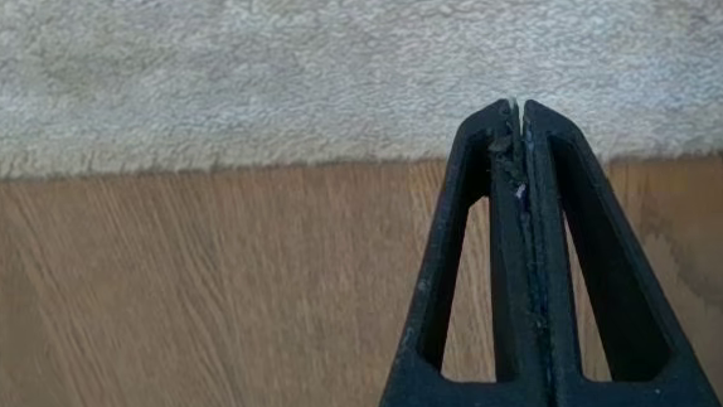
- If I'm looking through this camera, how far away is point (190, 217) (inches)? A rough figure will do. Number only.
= 20
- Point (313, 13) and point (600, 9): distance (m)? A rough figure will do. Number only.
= 0.15
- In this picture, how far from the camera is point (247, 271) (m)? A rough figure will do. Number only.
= 0.53
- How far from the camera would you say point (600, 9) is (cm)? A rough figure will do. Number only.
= 41
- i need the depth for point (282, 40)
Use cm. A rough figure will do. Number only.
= 45
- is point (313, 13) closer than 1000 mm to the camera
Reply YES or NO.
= YES
